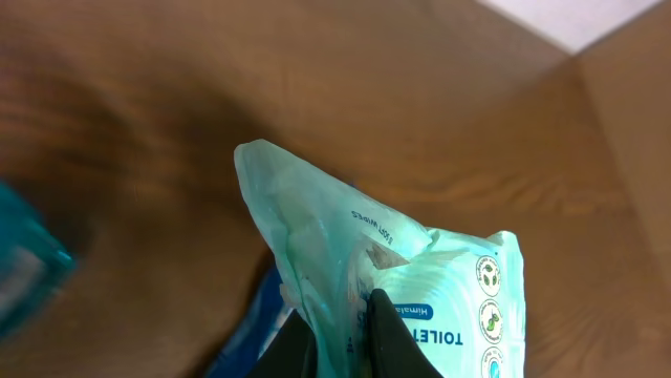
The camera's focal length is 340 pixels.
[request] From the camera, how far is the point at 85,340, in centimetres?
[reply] 16.4
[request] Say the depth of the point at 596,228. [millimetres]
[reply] 509
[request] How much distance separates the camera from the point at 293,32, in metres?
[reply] 0.304
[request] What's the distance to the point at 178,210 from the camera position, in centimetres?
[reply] 20.6
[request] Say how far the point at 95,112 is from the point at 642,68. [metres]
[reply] 0.837
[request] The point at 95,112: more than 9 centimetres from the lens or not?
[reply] Yes
